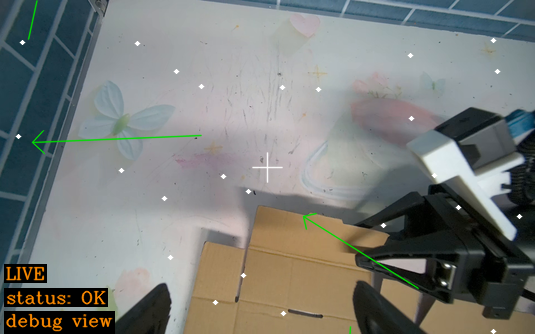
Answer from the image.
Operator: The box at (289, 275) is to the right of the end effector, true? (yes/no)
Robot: Yes
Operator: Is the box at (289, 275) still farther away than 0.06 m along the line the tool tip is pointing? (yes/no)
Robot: Yes
